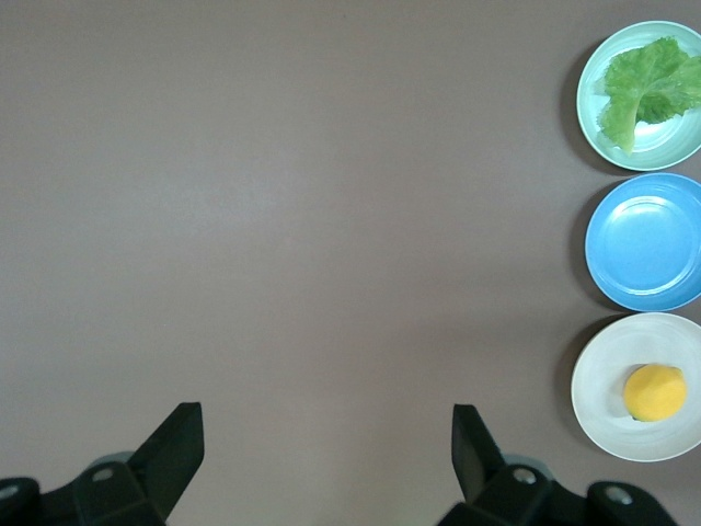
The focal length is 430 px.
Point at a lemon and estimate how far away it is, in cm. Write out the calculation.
Position in the image: (655, 389)
Edge pixels: (654, 364), (654, 420)
Size in the image = 420 - 364 = 56 px
True size ~ 7.7 cm
Depth = focal length * true size / size in the image = 430 * 7.7 / 56 = 59.1 cm
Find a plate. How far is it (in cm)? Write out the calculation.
Position in the image: (663, 339)
Edge pixels: (636, 315), (636, 460)
Size in the image = 460 - 315 = 145 px
True size ~ 22.1 cm
Depth = focal length * true size / size in the image = 430 * 22.1 / 145 = 65.5 cm
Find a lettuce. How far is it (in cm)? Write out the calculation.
Position in the image: (651, 81)
Edge pixels: (623, 53), (668, 119)
Size in the image = sqrt((668 - 623)**2 + (119 - 53)**2) = 80 px
True size ~ 11.2 cm
Depth = focal length * true size / size in the image = 430 * 11.2 / 80 = 60.2 cm
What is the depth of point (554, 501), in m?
0.100
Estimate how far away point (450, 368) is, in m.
0.646
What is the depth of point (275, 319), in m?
0.645
